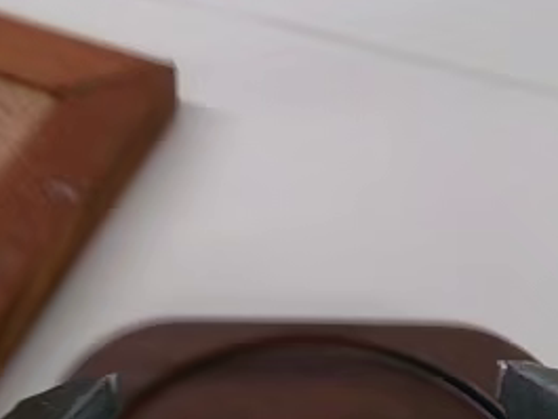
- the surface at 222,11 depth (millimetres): 240
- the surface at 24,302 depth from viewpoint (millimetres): 152
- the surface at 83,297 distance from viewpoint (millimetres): 172
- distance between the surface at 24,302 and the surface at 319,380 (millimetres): 57
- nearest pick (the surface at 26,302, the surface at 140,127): surface at 26,302
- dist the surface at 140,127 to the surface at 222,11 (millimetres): 69
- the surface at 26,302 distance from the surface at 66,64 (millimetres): 68
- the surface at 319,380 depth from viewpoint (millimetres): 148
